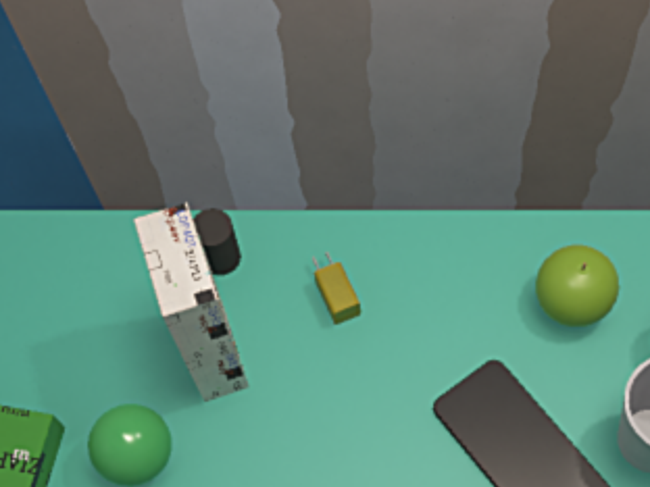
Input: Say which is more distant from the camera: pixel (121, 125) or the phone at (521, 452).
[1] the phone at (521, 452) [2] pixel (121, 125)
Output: 2
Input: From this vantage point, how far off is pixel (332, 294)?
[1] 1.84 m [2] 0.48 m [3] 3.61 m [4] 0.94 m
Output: 4
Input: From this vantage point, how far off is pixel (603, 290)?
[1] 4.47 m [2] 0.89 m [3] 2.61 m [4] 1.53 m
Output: 2
